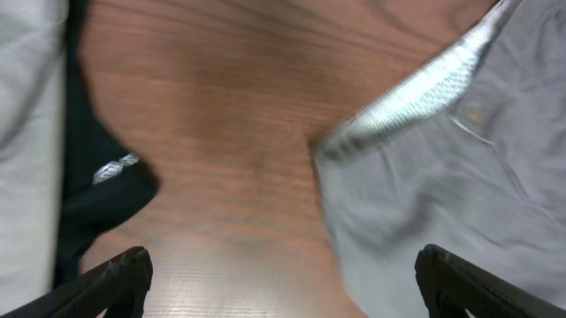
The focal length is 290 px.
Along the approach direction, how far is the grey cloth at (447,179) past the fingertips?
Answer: About 7.3 inches.
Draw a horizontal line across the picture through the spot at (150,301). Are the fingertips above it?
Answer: Yes.
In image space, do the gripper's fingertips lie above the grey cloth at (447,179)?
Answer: No.
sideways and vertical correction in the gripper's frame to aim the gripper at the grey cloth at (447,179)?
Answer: To line the gripper up with the grey cloth at (447,179) in its own frame, it should move 6.6 inches to the right and 3.0 inches down.
